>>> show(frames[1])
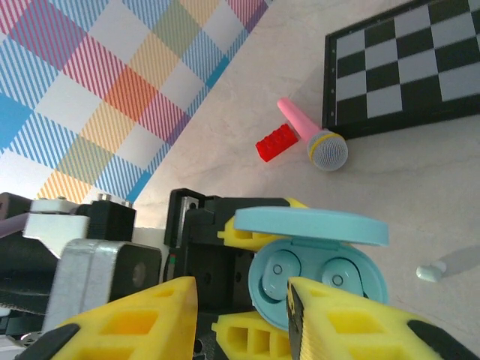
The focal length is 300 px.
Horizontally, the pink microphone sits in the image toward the right.
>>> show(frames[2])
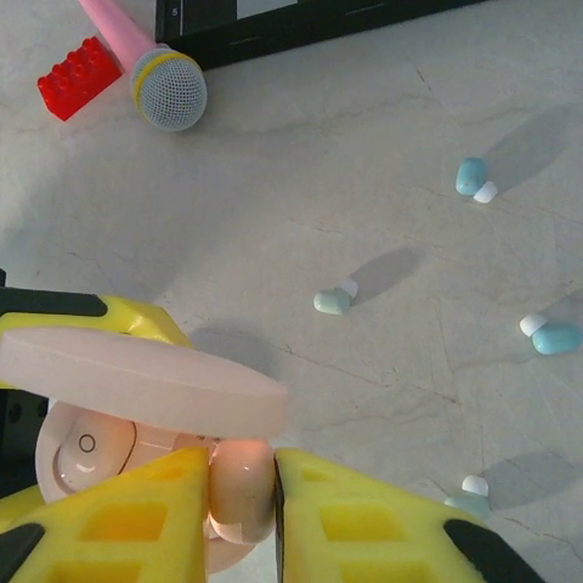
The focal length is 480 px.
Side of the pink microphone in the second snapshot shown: left.
